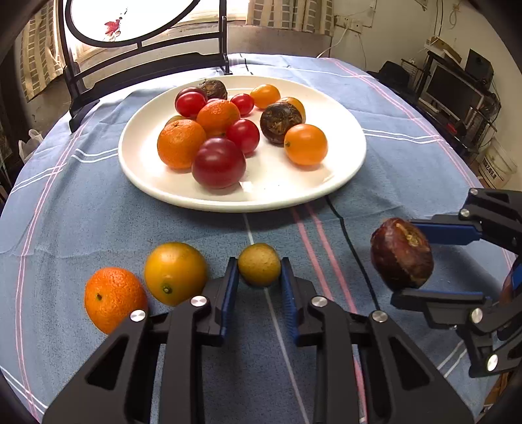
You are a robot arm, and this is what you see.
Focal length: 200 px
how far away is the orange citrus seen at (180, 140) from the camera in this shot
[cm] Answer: Maybe 14.3 centimetres.
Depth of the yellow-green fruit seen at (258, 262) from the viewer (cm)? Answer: Its depth is about 10.8 centimetres.
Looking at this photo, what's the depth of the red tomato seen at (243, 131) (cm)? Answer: The red tomato seen at (243, 131) sits about 16.1 centimetres away.
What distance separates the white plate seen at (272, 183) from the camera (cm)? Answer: About 16.3 centimetres.
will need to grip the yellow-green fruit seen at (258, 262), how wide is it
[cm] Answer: That'd be about 2.3 centimetres.
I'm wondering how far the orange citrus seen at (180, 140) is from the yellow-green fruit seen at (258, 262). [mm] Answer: 111 millimetres
